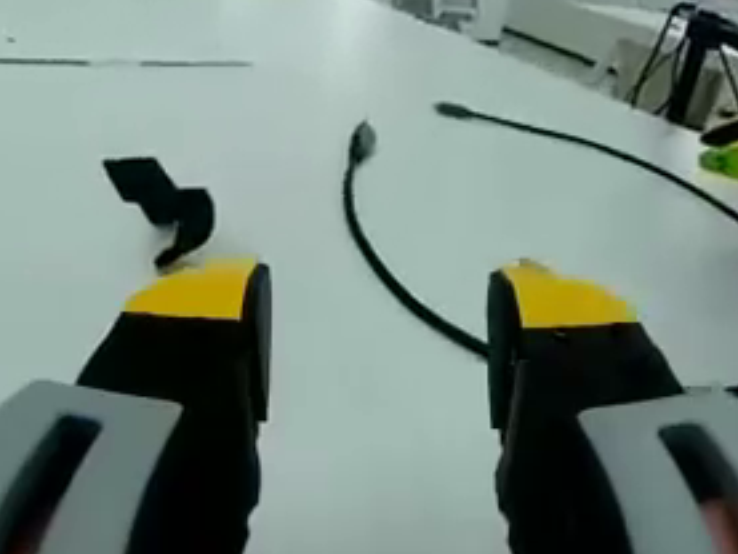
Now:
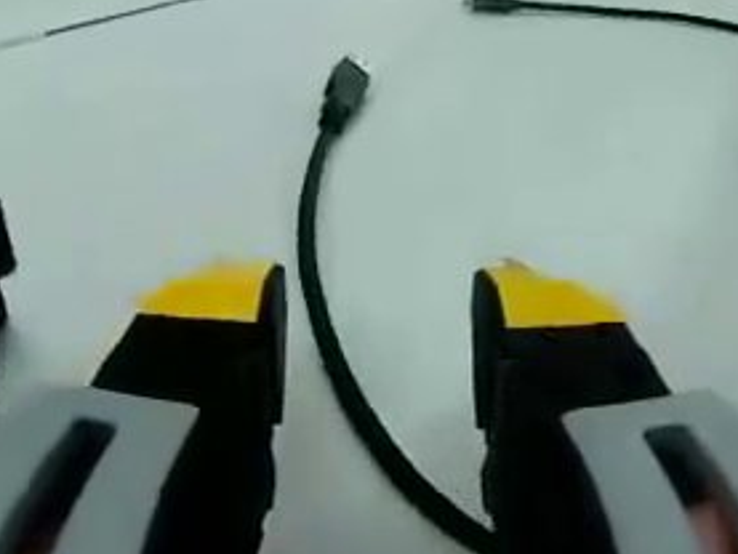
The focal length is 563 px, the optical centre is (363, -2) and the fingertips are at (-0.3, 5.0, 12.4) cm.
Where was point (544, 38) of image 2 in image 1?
[489, 140]
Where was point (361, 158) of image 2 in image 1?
[372, 182]
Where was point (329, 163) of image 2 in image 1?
[354, 184]
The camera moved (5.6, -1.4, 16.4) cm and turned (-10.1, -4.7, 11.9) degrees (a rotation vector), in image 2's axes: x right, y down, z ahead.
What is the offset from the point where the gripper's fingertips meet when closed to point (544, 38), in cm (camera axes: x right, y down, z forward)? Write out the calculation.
In image 1: (489, 140)
Lens distortion: too large to triangulate
Depth by eye ≈ 32.1 cm
Right of the camera ≈ 10.7 cm
Down from the camera ≈ 2.4 cm
Offset = (right, down, depth) - fingertips = (10.7, 2.4, 32.1) - (-0.3, 5.0, 12.4) = (11.0, -2.6, 19.7) cm
Between the fingers? no
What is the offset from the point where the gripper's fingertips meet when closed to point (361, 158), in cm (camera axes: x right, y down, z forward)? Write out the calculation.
In image 1: (372, 182)
Lens distortion: small
Without the rotation = (372, 182) rotated by (10.1, 4.7, -11.9) degrees = (443, 68)
Disparity in y = 68 - 158 = -90 px
Pixels from centre = 68 - (-2) = 70 px
Depth = (focal length · move down - pixels from centre · move ahead) / disparity = (563 · (-1.4) - 70 · 16.4) / (-90) = (-788.2 - 1148) / (-90) = -1936.2 / (-90) = 21.5 cm
Right of the camera ≈ -0.1 cm
Down from the camera ≈ 6.3 cm
Offset = (right, down, depth) - fingertips = (-0.1, 6.3, 21.5) - (-0.3, 5.0, 12.4) = (0.2, 1.3, 9.1) cm
Between the fingers? no
